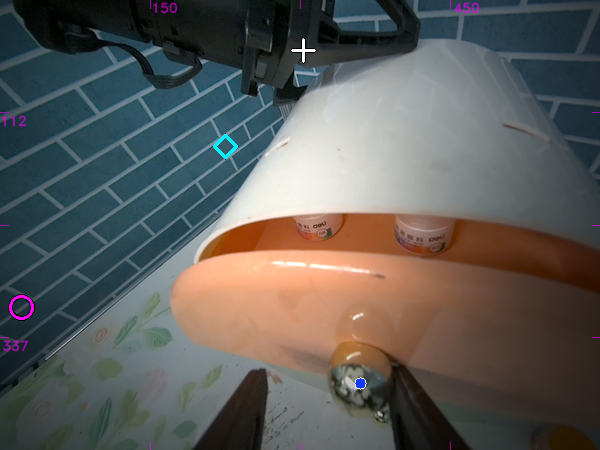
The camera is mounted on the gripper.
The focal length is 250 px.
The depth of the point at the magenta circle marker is 43.7 centimetres.
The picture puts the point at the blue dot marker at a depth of 7.6 centimetres.
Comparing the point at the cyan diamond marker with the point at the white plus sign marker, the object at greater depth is the point at the cyan diamond marker.
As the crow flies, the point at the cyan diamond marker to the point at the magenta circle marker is 42.3 centimetres.
